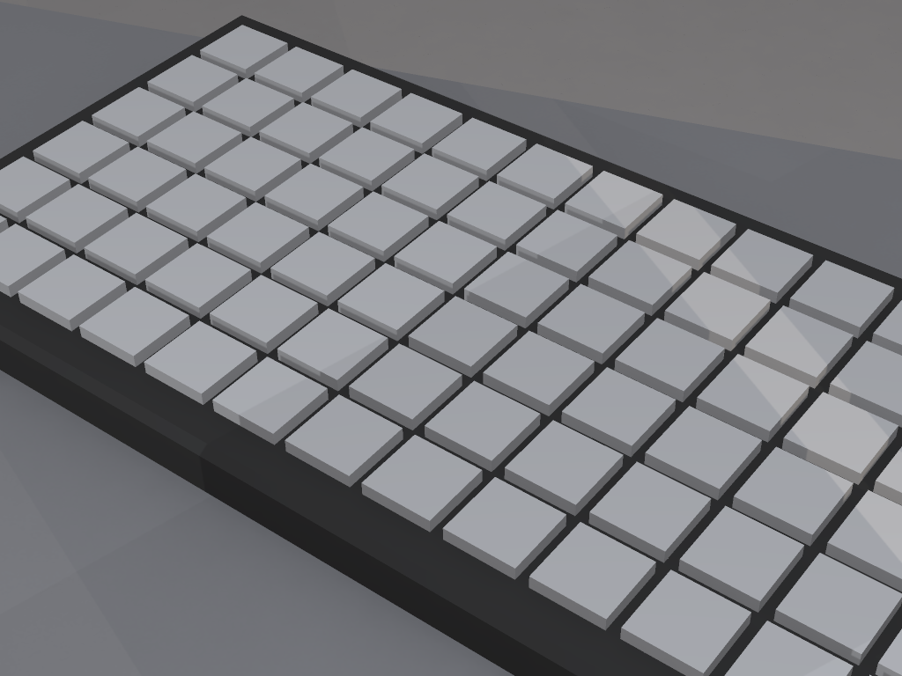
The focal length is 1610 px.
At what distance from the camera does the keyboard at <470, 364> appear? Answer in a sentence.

I'd estimate 12.7 in.

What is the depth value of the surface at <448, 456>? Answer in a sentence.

It's about 12.0 in away.

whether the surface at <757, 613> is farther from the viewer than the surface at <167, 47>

No.

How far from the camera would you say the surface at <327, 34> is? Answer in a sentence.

It's roughly 86.0 in from the lens.

